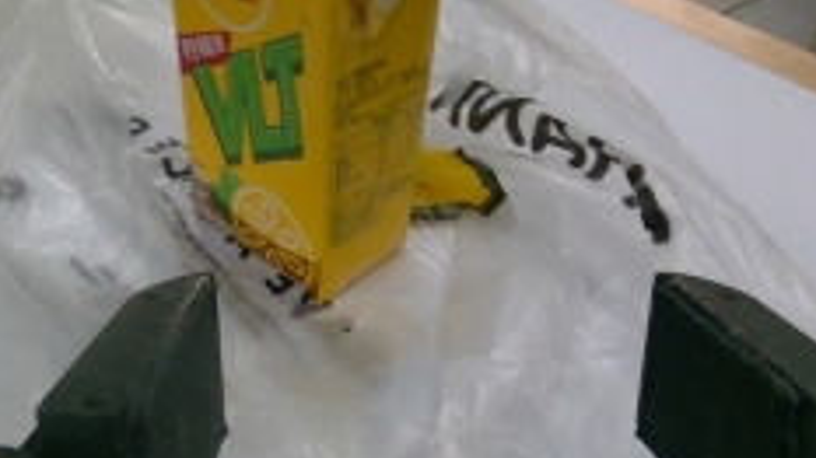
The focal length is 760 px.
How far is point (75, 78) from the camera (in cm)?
28.4
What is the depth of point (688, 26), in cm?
46.1
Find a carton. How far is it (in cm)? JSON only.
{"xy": [299, 78], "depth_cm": 19.2}
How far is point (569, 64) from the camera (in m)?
0.250
